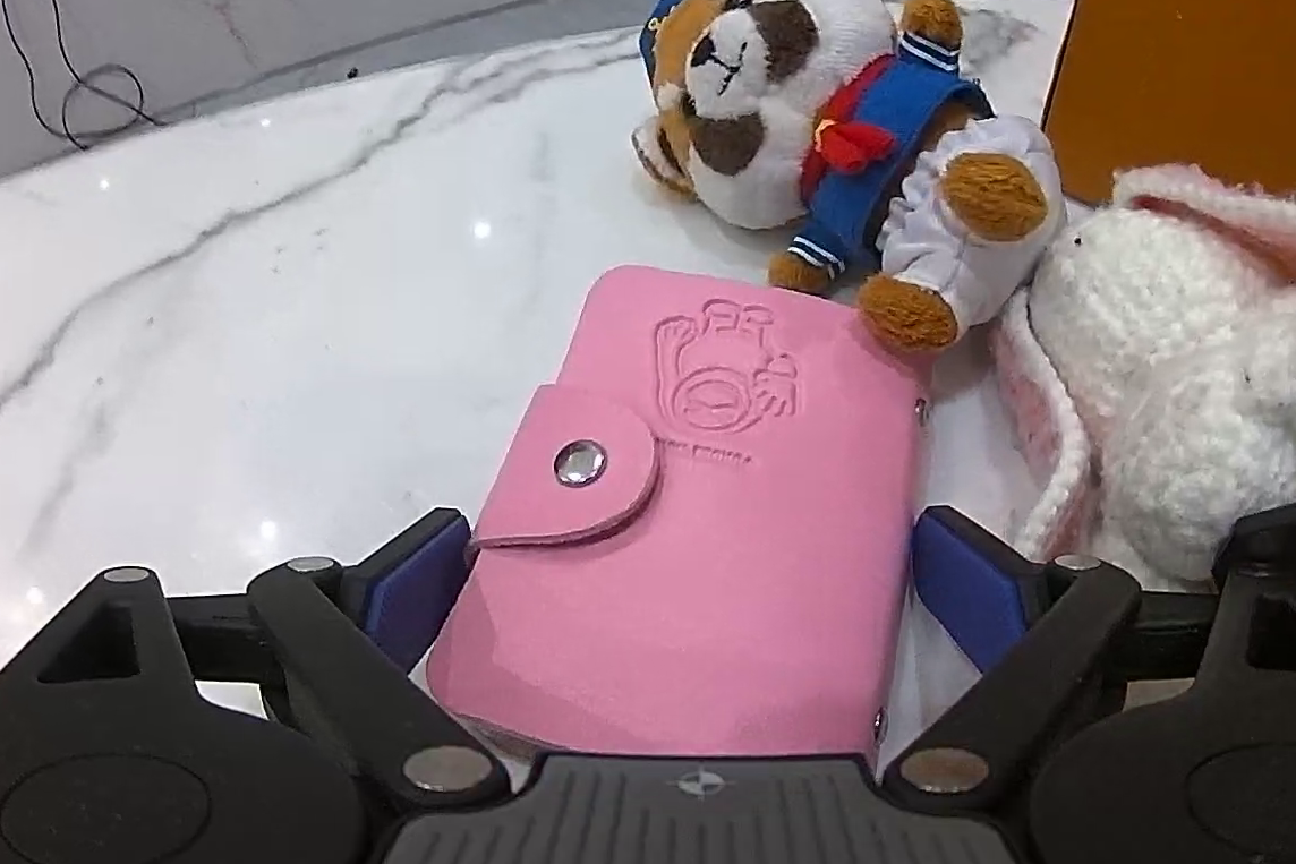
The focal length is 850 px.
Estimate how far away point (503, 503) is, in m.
0.142
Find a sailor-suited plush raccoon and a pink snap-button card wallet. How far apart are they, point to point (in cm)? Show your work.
Sailor-suited plush raccoon: at (843, 120), depth ≈ 17.5 cm
Pink snap-button card wallet: at (697, 515), depth ≈ 14.2 cm
Offset across the image ≈ 8.2 cm
Depth offset = 17.5 − 14.2 = 3.3 cm
Total distance = √(offset across the image² + depth offset²) = √(8.2² + 3.3²) = 8.8 cm
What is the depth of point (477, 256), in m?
0.220
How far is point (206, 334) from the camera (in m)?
0.202
